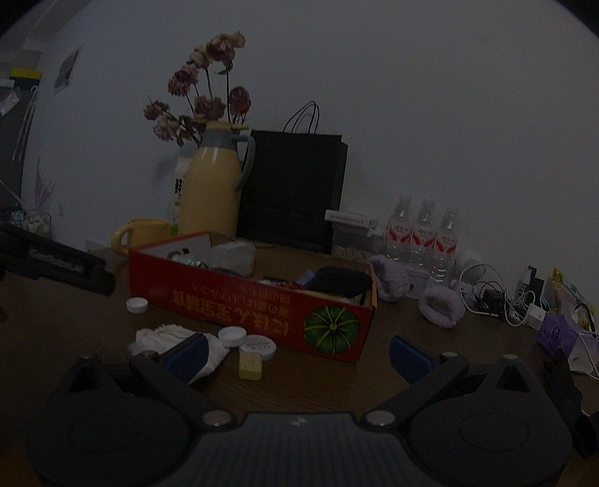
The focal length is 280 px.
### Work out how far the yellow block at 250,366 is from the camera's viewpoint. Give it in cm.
Roughly 24.2 centimeters from the viewpoint.

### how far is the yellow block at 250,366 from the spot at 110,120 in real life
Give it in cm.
Roughly 135.4 centimeters in a straight line.

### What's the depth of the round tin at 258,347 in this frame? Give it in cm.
Looks like 28.2 centimeters.

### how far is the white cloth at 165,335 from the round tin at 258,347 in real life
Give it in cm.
Close to 9.8 centimeters.

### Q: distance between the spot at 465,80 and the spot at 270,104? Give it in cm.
Close to 57.6 centimeters.

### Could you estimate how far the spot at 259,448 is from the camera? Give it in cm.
4.6 centimeters.

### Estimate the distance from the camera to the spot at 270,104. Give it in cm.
The spot at 270,104 sits about 71.9 centimeters away.

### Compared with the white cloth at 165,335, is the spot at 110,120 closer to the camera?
no

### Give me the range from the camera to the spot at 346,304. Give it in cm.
The depth is 27.7 centimeters.

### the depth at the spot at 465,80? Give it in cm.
The spot at 465,80 sits about 53.0 centimeters away.

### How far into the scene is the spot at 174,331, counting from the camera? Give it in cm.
Around 25.1 centimeters.

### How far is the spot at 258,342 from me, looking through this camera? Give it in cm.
Approximately 29.0 centimeters.

